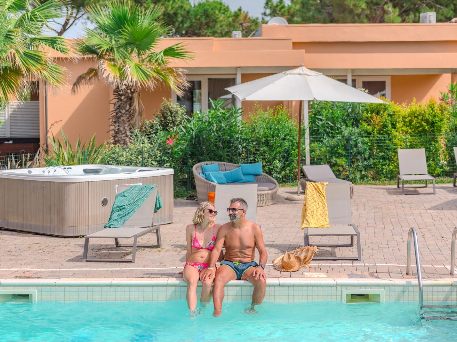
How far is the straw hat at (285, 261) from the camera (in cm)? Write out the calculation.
Edges: (272, 261), (301, 261)
Real size ≈ 35.6 cm
Apparent size = 301 - 272 = 29 px
Focal length ≈ 600 px
Depth = focal length × real size / apparent size = 600 × 35.6 / 29 = 736.6 cm
